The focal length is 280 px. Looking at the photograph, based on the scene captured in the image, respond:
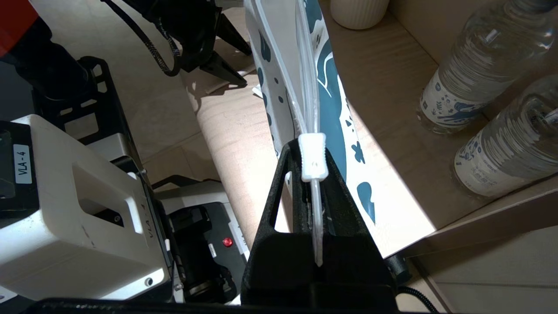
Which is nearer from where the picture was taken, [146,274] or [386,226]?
[386,226]

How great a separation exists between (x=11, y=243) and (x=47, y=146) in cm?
9.7

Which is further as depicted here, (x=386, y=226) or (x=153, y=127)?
(x=153, y=127)

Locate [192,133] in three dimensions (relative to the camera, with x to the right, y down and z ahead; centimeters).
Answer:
(-42.0, -11.4, 131.2)

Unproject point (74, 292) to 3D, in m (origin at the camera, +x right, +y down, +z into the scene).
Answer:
(-0.256, 0.167, 0.342)

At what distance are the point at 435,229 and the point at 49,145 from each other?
1.402ft

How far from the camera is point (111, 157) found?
49.7 centimetres

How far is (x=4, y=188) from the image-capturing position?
22.0cm

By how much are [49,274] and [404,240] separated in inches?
14.84

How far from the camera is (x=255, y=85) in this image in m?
0.423

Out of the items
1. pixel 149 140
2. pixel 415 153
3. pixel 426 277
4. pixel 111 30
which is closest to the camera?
pixel 415 153

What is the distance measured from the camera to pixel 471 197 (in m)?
0.337

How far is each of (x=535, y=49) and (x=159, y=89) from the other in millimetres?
1495

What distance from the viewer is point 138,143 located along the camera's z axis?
1.334 metres

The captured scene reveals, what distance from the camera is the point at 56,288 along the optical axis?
1.017 ft

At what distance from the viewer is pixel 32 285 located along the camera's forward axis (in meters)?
0.278

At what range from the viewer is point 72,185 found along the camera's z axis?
11.30 inches

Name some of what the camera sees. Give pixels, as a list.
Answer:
- bag (331, 100)
